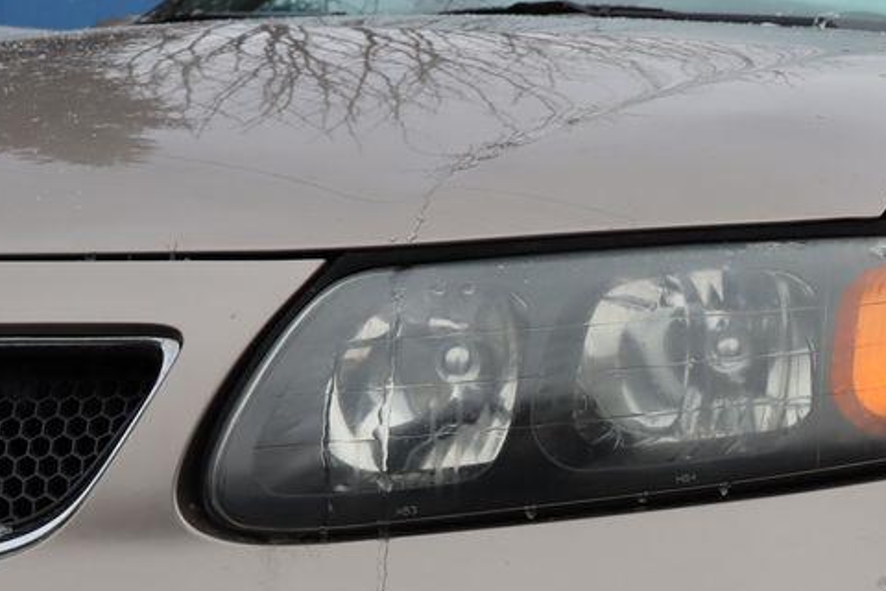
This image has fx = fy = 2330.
camera-to-windshield wiper distance: 2.96 meters.
